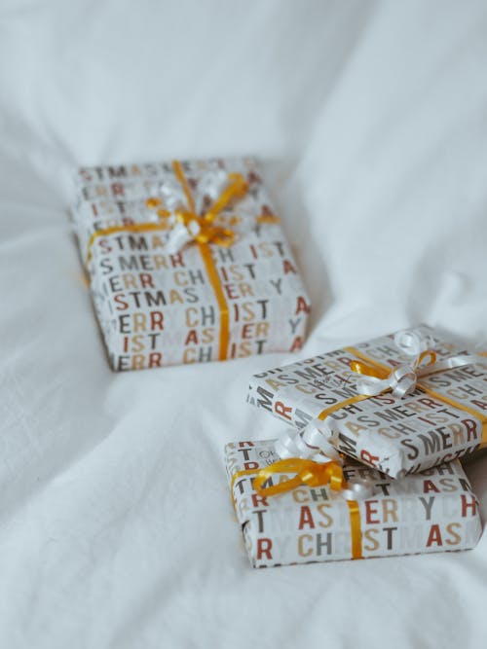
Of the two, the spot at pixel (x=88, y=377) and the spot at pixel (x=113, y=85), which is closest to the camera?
the spot at pixel (x=88, y=377)
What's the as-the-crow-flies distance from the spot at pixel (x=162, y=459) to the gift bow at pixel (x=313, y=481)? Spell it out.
eleven centimetres
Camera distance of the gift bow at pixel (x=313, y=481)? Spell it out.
ninety-two centimetres
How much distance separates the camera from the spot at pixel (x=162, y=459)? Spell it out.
ninety-seven centimetres
